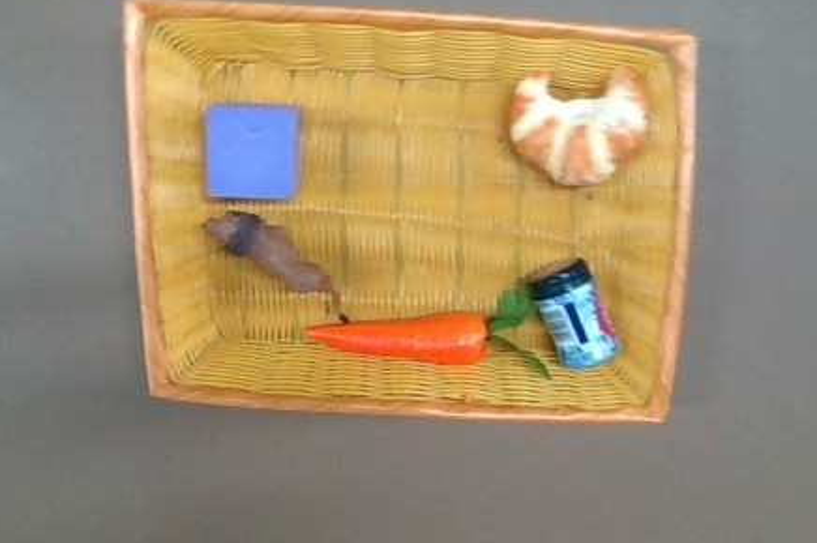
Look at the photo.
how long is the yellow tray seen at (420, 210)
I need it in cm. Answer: approx. 39.8 centimetres
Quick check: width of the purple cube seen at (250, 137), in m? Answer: approx. 0.062 metres
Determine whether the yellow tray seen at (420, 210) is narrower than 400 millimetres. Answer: yes
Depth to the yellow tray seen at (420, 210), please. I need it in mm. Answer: approx. 579 millimetres
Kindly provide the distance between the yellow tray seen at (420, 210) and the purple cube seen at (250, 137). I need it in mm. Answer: approx. 145 millimetres
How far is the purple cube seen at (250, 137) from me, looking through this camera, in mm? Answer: approx. 501 millimetres
